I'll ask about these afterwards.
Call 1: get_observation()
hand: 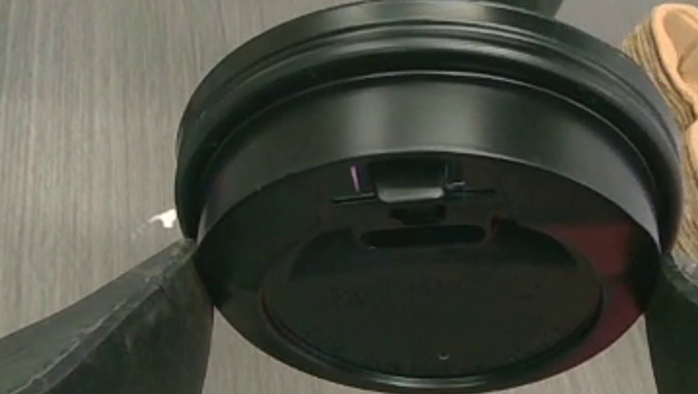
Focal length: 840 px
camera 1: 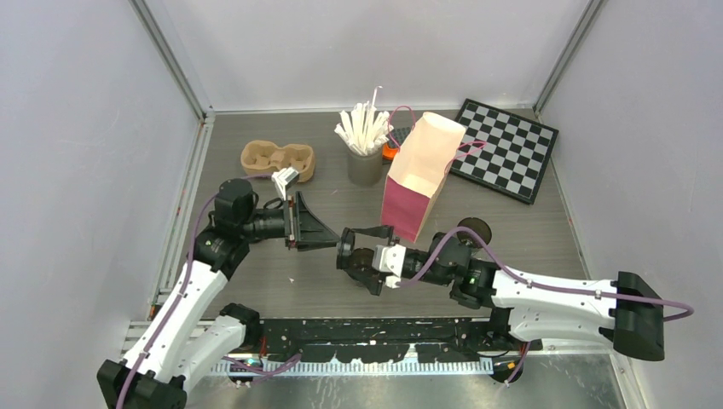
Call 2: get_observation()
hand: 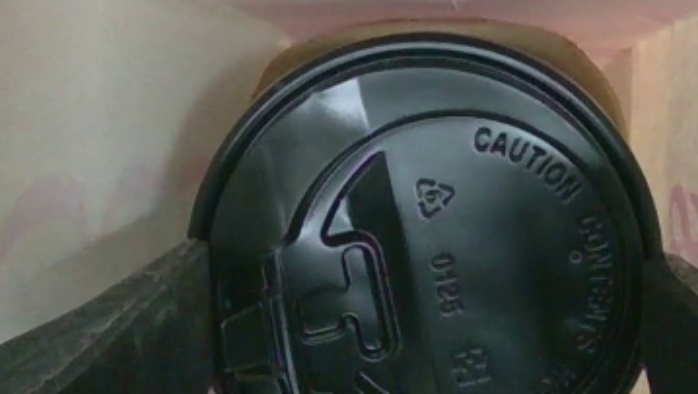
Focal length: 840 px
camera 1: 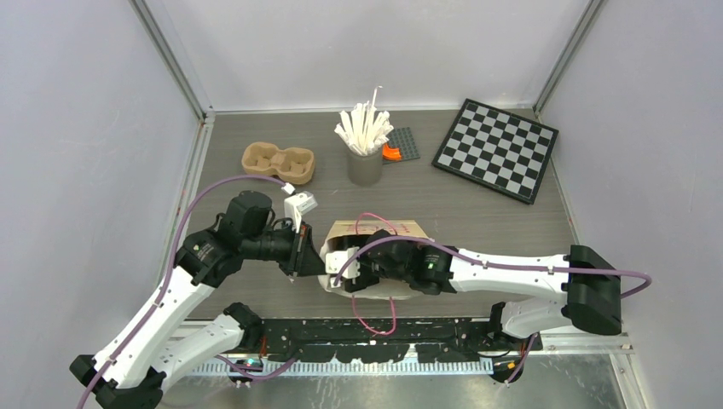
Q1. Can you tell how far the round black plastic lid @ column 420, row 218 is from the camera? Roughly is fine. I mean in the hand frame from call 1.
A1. About 5 in.

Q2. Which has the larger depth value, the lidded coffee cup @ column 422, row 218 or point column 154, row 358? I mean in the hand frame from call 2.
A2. The lidded coffee cup @ column 422, row 218.

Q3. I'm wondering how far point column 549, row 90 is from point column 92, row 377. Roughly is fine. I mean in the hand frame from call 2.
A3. About 3 in.

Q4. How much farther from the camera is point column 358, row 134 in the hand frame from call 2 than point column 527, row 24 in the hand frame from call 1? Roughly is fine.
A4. 1 in.

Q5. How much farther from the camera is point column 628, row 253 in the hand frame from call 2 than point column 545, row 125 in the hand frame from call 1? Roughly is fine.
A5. 1 in.

